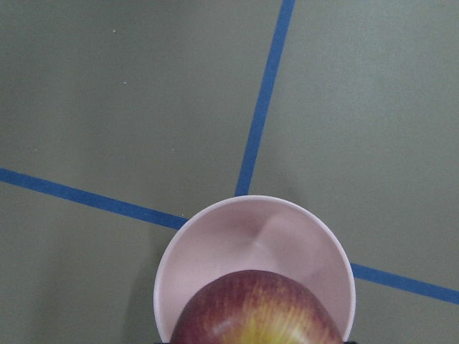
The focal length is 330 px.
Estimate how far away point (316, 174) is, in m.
0.26
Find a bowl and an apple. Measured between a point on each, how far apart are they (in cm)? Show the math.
Bowl: at (215, 248), depth ~ 23.6 cm
Apple: at (258, 312), depth ~ 13.9 cm
Gap across the image ~ 2.3 cm
Depth gap = 23.6 - 13.9 = 9.7 cm
Distance = sqrt(gap across the image**2 + depth gap**2) = sqrt(2.3**2 + 9.7**2) = 10.0 cm
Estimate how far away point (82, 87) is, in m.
0.26
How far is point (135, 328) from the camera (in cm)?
24.7
